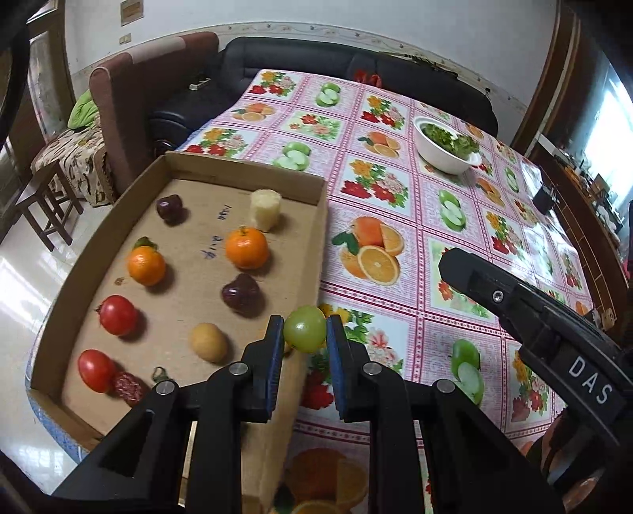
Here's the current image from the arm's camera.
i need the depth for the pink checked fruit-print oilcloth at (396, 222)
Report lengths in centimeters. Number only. 28.1
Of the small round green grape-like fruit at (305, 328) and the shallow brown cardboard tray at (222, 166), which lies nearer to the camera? small round green grape-like fruit
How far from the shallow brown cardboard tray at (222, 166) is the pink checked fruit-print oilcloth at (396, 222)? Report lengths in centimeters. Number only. 21.6
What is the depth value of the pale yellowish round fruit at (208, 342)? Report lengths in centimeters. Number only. 14.6
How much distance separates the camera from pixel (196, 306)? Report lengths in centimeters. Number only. 18.1
